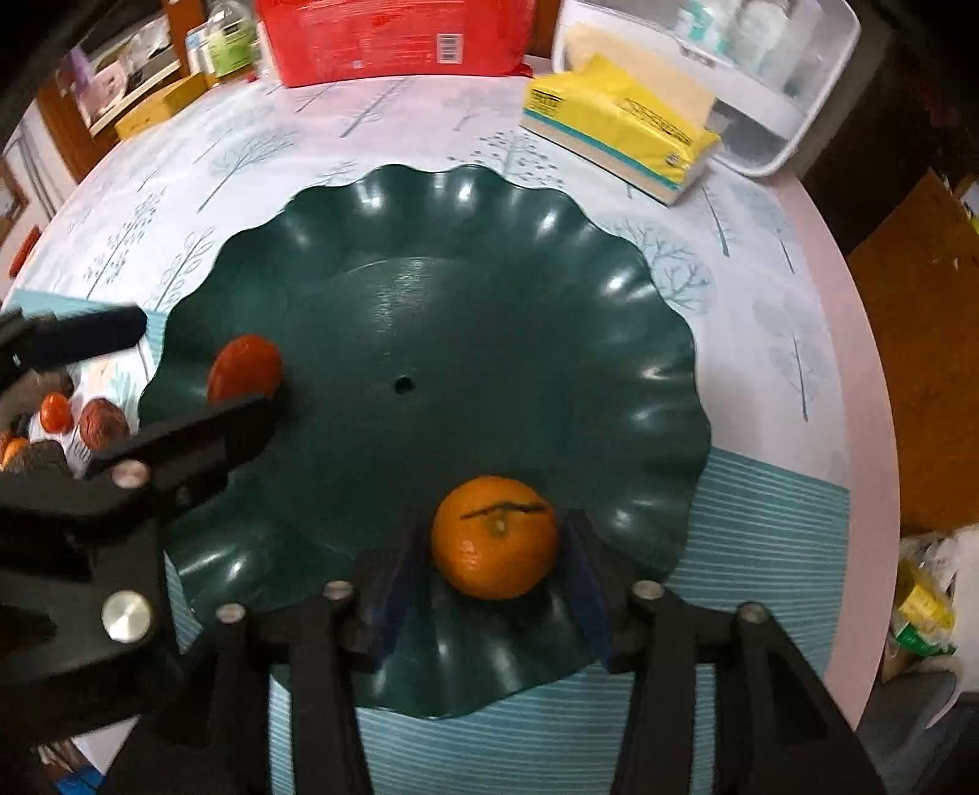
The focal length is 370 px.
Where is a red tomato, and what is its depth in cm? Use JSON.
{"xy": [249, 362], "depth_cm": 11.5}
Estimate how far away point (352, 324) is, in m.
0.152
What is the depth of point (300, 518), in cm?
12.5
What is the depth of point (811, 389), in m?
0.176
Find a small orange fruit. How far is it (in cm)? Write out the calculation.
Pixel: (494, 531)
Endpoints: (431, 537), (557, 537)
Apparent span = 557 - 431 = 126 px
Real span: about 3.7 cm
Distance = focal length * real span / apparent span = 370 * 3.7 / 126 = 10.9 cm
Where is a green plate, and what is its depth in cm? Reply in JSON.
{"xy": [457, 326], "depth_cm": 15.5}
